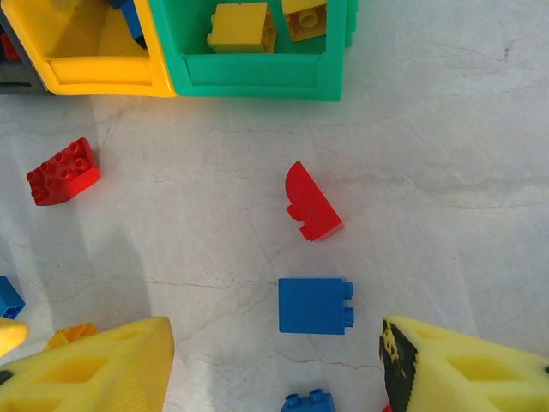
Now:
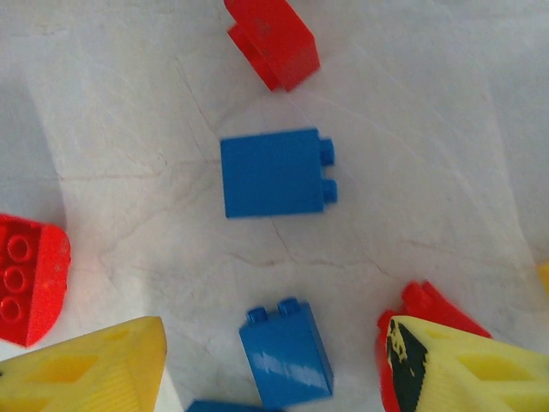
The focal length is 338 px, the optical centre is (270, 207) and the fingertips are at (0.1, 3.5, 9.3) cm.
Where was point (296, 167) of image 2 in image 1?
[327, 303]
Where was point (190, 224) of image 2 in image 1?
[247, 326]
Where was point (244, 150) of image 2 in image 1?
[293, 287]
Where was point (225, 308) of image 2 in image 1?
[268, 392]
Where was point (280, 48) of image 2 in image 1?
[319, 226]
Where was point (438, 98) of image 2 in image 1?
[424, 255]
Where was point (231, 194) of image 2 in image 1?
[283, 316]
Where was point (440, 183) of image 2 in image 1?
[426, 314]
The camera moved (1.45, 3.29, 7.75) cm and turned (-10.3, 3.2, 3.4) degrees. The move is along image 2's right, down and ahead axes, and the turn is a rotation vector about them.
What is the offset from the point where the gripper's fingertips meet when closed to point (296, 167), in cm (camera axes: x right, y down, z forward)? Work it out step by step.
Same point in image 1: (327, 303)
Lens distortion: small
With the camera's turn undone = (327, 303) rotated by (10.3, -3.2, -3.4) degrees = (310, 237)
Shift in y = 237 - 167 = 70 px
Pixels from centre = 237 - 207 = 30 px
Depth = (focal length * move down - pixels from centre * move ahead) / shift = (338 * 3.29 - 30 * 7.75) / 70 = (1112.02 - 232.5) / 70 = 879.52 / 70 = 12.6 cm
Right of the camera = (x - centre x) * depth / focal length = (296 - 270) * 12.6 / 338 = 1.0 cm
Down from the camera = (y - centre y) * depth / focal length = (167 - 207) * 12.6 / 338 = -1.5 cm
From the fingertips = (right, down, depth) - fingertips = (1.0, -1.5, 12.6) - (0.1, 3.5, 9.3) = (0.9, -5.0, 3.3) cm
Between the fingers? no
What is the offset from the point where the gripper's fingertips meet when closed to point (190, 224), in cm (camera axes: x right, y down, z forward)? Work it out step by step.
Same point in image 1: (247, 326)
Lens distortion: small
With the camera's turn undone = (247, 326) rotated by (10.3, -3.2, -3.4) degrees = (234, 263)
Shift in x = 234 - 190 = 44 px
Pixels from centre = 234 - 270 = -36 px
Depth = (focal length * move right - pixels from centre * move ahead) / shift = (338 * 1.45 - (-36) * 7.75) / 44 = (490.1 - (-279)) / 44 = 769.1 / 44 = 17.5 cm
Right of the camera = (x - centre x) * depth / focal length = (190 - 270) * 17.5 / 338 = -4.1 cm
Down from the camera = (y - centre y) * depth / focal length = (224 - 207) * 17.5 / 338 = 0.9 cm
From the fingertips = (right, down, depth) - fingertips = (-4.1, 0.9, 17.5) - (0.1, 3.5, 9.3) = (-4.2, -2.6, 8.2) cm
Between the fingers? no
